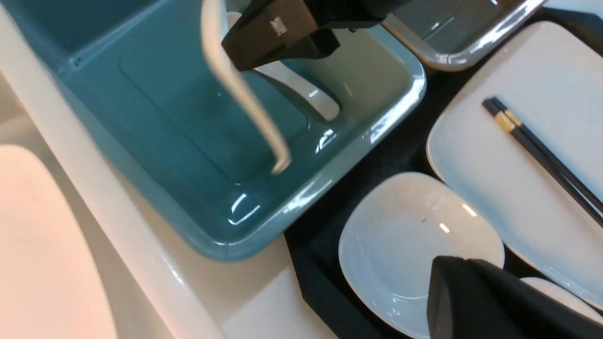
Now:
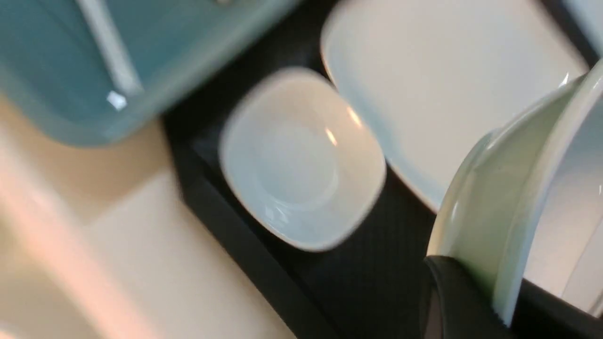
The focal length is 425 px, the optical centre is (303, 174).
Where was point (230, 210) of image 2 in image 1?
[345, 306]
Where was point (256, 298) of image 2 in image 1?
out of view
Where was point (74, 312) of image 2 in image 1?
out of view
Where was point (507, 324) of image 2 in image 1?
on the gripper
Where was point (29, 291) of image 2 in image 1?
out of view
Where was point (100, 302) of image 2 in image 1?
out of view
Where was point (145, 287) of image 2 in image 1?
out of view
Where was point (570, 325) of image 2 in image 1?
on the gripper
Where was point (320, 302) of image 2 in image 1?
out of view
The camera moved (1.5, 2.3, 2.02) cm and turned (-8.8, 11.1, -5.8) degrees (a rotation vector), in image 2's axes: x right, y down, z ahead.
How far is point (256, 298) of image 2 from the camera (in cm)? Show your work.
Match in image 1: out of view, so can't triangulate
Estimated depth ≈ 34.5 cm
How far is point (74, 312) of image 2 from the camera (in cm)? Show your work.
Match in image 1: out of view, so can't triangulate
Estimated depth ≈ 30.1 cm
